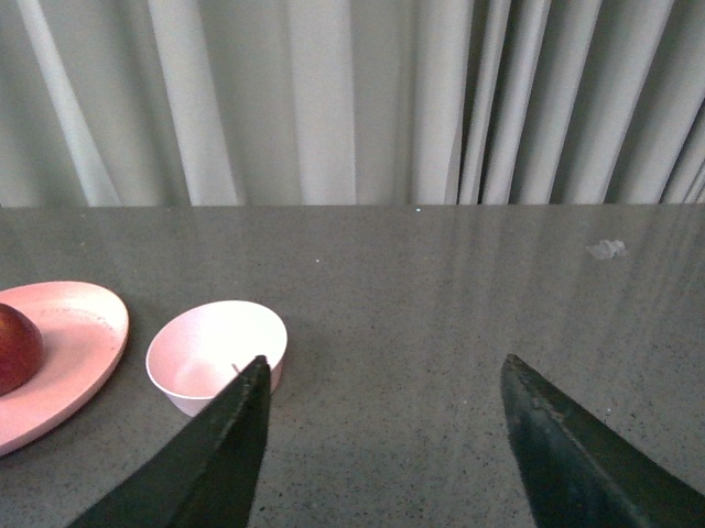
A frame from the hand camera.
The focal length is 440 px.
**Question:** does the tool need to go right to center on the apple at (x=20, y=338)
Answer yes or no.
**Answer:** no

**Question:** does the tool need to go right to center on the bowl at (x=196, y=354)
Answer yes or no.
**Answer:** no

**Question:** The bowl at (x=196, y=354) — how far ahead of the fingertips along the approach axis in cm? Roughly is fine.
**Answer:** 25

**Question:** If we only count the gripper's forward direction, how far is the apple at (x=20, y=338) from the fingertips in cm? Roughly is fine.
**Answer:** 23

